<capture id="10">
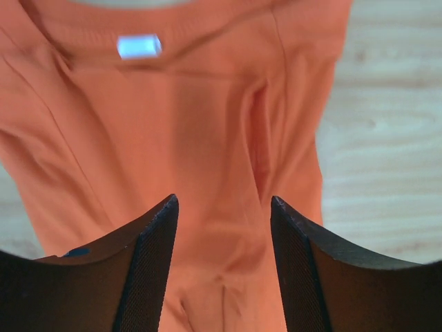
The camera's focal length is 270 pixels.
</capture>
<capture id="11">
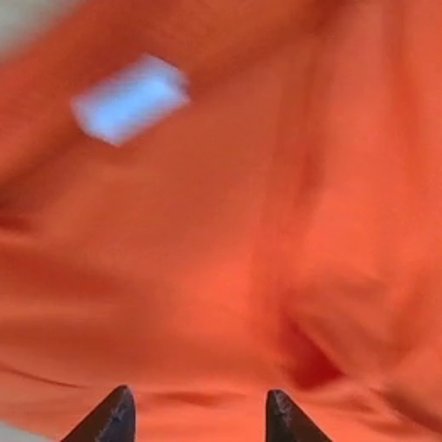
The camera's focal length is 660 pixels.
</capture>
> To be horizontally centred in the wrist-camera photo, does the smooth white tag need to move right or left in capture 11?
right
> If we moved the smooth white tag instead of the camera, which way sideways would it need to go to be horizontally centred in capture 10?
right
